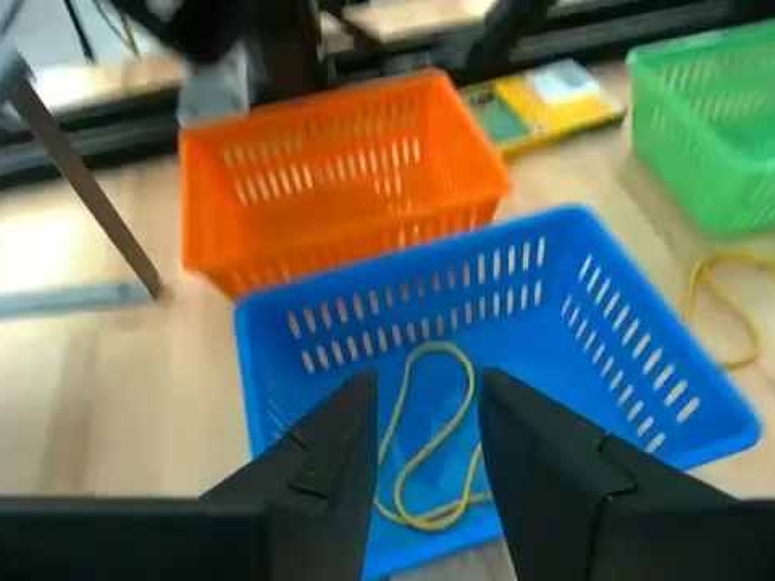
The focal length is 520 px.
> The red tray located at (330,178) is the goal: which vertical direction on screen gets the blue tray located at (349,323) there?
up
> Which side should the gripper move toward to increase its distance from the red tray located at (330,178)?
right
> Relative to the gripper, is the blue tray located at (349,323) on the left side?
yes
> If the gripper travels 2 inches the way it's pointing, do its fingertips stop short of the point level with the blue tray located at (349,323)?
yes
